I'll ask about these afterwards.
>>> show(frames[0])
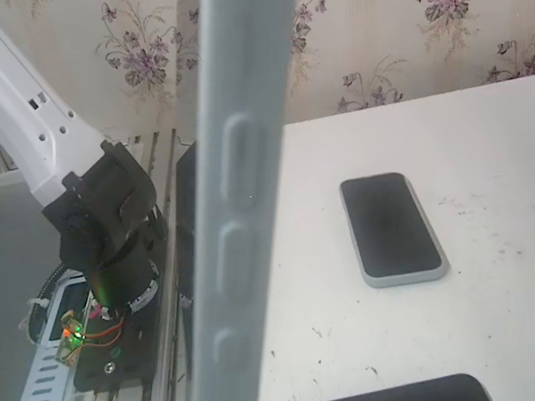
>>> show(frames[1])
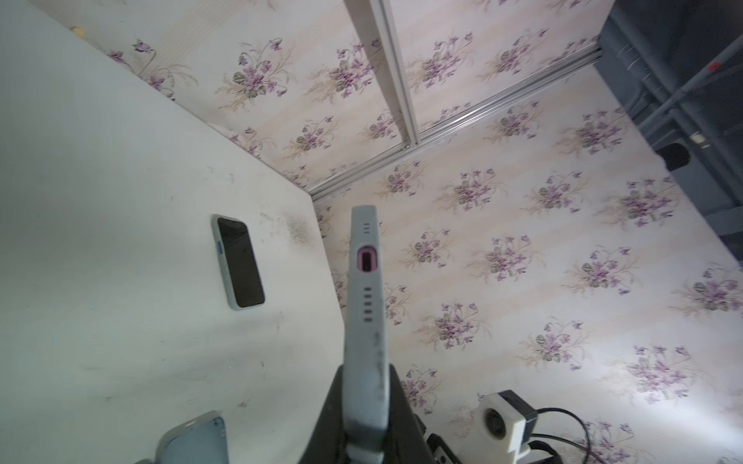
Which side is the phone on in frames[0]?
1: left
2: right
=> 2
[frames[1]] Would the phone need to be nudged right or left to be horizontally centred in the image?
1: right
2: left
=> 1
